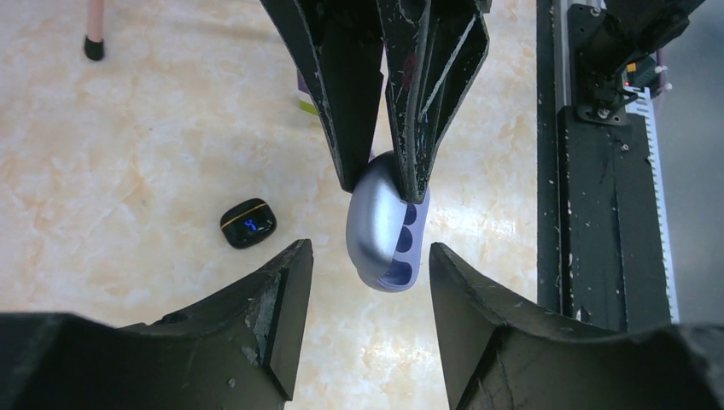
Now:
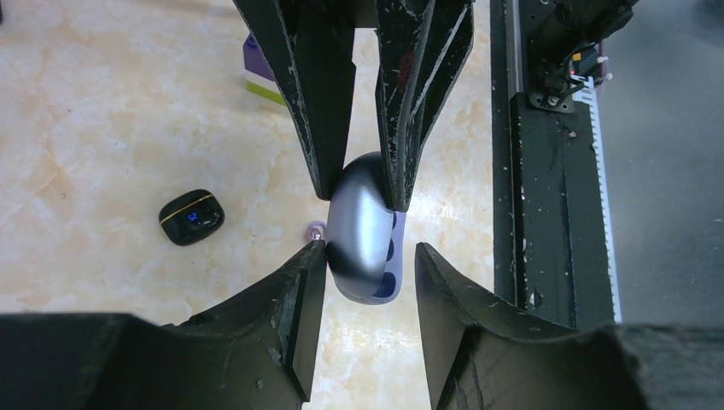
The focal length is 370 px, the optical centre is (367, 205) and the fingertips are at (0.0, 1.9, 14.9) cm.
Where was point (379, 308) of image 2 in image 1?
[417, 316]
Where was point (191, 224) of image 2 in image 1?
[247, 229]
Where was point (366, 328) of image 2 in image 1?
[406, 335]
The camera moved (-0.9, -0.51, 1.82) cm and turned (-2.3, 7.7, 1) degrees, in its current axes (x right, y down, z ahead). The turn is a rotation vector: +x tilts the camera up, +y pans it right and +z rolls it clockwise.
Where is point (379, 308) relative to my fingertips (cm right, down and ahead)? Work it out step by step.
Match in image 1: (417, 316)
Lens distortion: small, but the shift is too small to rely on once the turn is undone
Depth by eye ≈ 37.5 cm
Right of the camera = (x − centre x) × depth / focal length = (379 − 367) × 37.5 / 370 = 1.2 cm
Down from the camera = (y − centre y) × depth / focal length = (308 − 205) × 37.5 / 370 = 10.4 cm
From the fingertips = (right, down, depth) − fingertips = (1.2, 10.4, 37.5) − (0.0, 1.9, 14.9) = (1.2, 8.5, 22.6) cm
If I closed now, would that point be between the fingertips? no
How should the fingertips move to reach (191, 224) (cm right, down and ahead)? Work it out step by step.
Match in image 1: (247, 229)
Lens distortion: small
With the camera's turn undone = (247, 229) rotated by (2.3, -7.7, -1) degrees = (190, 218)
Parallax in y = 218 − 224 = -6 px, too small to triangulate
Depth by eye ≈ 33.4 cm
Right of the camera = (x − centre x) × depth / focal length = (191 − 367) × 33.4 / 370 = -15.9 cm
Down from the camera = (y − centre y) × depth / focal length = (224 − 205) × 33.4 / 370 = 1.7 cm
From the fingertips = (right, down, depth) − fingertips = (-15.9, 1.7, 33.4) − (0.0, 1.9, 14.9) = (-15.9, -0.2, 18.5) cm
If I closed now, would that point be between the fingertips? no
